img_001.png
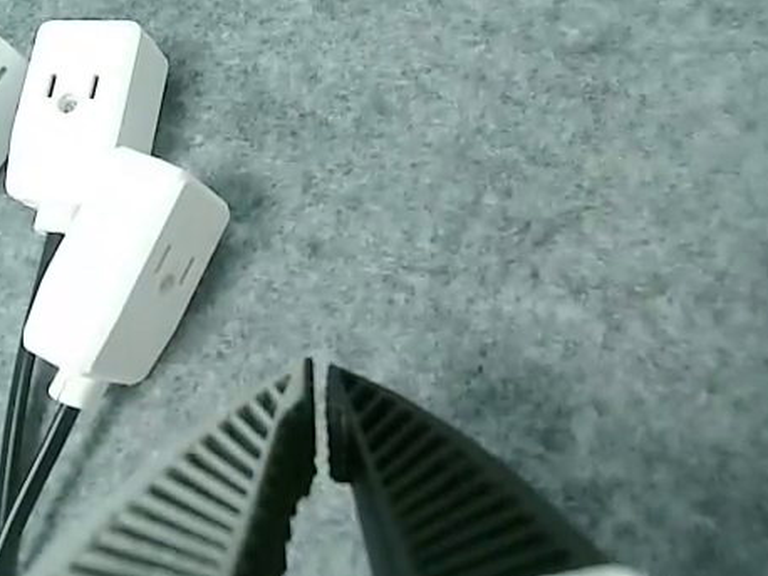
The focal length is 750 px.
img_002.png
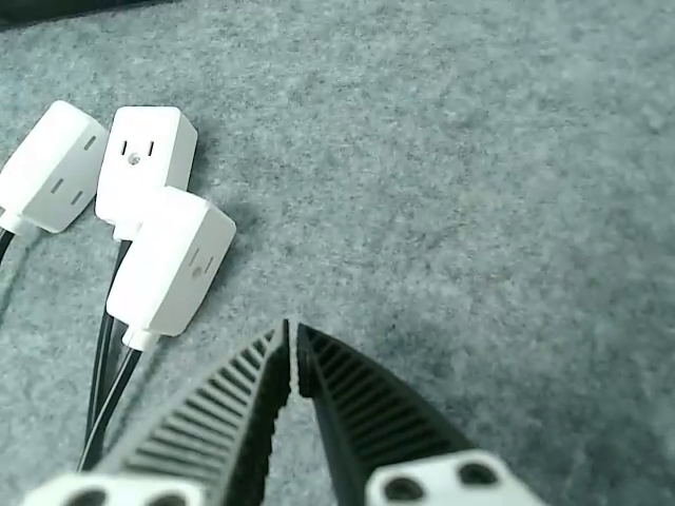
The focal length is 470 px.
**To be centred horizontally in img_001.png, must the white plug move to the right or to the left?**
right

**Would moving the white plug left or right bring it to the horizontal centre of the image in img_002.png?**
right

